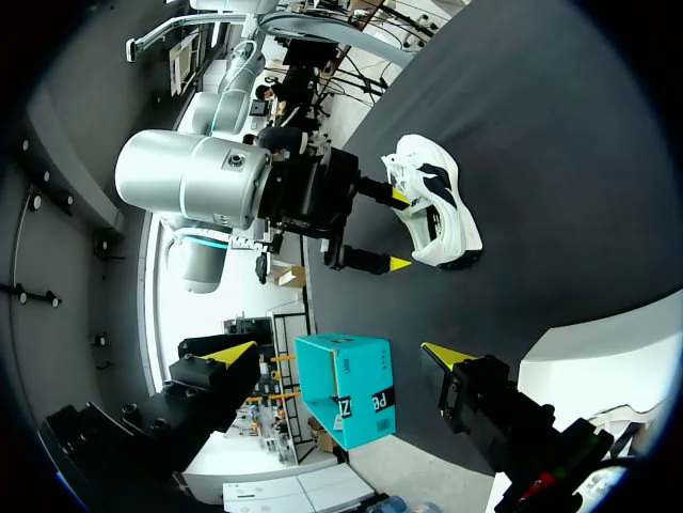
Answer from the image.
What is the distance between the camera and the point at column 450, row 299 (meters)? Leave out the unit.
0.38
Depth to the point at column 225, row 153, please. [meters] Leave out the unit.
0.18
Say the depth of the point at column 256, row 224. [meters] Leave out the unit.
3.17
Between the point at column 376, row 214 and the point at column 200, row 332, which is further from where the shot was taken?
point at column 200, row 332
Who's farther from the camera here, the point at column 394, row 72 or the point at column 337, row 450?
point at column 337, row 450
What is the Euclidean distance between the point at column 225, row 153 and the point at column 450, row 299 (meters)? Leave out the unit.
0.41
